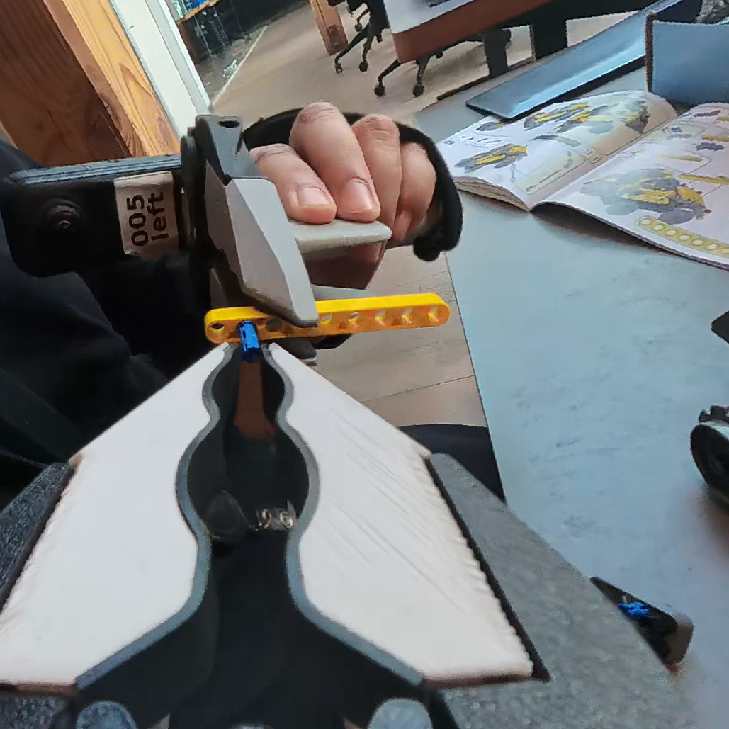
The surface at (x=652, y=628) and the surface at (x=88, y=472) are 185 mm apart.
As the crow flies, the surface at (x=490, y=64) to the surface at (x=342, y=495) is 3052 mm.
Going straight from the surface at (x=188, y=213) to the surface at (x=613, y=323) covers 225 mm.
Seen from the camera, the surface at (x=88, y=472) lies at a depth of 85 mm.
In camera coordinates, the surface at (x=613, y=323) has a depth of 332 mm.
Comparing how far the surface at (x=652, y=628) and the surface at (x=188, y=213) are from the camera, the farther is the surface at (x=188, y=213).
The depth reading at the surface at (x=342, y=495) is 88 mm.
